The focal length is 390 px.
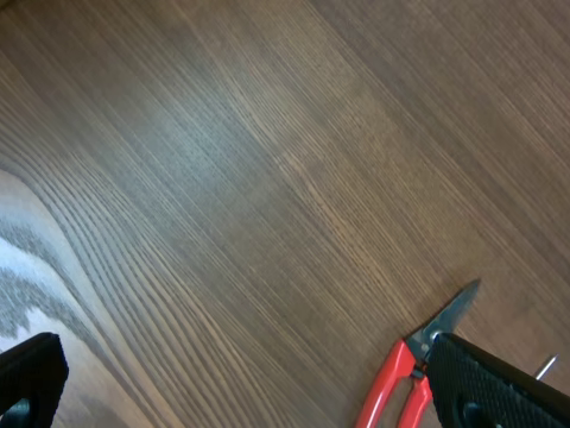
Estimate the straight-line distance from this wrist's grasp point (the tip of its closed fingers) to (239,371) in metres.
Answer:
0.241

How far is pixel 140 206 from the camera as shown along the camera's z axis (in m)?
0.307

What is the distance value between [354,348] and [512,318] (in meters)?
0.138

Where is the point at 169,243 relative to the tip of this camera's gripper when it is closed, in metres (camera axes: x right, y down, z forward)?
(-0.086, -0.010, 0.215)

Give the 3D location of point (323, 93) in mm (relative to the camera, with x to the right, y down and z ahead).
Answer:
(32, -101, 328)

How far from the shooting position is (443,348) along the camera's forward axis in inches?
3.66

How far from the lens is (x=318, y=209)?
325 mm

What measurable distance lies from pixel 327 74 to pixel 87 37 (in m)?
0.203

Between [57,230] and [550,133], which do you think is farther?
[550,133]

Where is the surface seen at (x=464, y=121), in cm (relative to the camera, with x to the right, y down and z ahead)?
(15.3, -7.9, 34.3)

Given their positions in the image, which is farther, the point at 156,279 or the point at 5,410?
the point at 156,279

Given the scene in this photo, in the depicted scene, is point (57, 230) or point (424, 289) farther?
point (424, 289)

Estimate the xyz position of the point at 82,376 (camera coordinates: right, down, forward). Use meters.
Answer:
(-0.165, 0.132, 0.298)

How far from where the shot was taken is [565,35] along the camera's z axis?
356mm

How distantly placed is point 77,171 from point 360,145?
23.6 cm

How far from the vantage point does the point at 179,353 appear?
30.8cm

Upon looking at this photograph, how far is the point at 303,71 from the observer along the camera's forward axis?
1.072ft

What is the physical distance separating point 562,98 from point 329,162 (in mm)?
212

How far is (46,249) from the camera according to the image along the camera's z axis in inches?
11.70

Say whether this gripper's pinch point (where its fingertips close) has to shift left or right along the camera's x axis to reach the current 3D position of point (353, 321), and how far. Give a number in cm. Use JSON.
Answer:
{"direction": "right", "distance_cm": 6.6}

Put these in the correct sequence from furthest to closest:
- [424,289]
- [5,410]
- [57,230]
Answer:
[424,289] → [57,230] → [5,410]

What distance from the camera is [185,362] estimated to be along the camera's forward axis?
309 mm

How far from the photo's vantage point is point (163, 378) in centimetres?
30.6

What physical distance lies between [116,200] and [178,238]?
2.35 inches

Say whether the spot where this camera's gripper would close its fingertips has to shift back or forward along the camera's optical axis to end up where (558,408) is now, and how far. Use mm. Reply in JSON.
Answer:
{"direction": "back", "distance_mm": 31}

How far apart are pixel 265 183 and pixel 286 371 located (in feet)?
0.512

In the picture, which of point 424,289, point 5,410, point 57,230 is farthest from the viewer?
point 424,289
